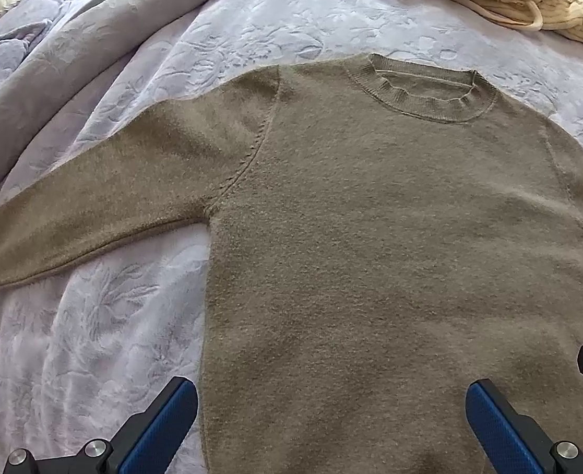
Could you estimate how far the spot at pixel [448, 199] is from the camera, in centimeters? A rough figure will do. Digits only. 27
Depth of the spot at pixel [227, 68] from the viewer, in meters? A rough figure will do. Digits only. 0.34
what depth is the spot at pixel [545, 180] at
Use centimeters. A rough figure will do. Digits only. 28
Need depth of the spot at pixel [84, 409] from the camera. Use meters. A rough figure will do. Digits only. 0.22
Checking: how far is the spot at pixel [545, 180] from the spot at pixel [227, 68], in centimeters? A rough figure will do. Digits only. 39
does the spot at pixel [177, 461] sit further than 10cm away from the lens yes
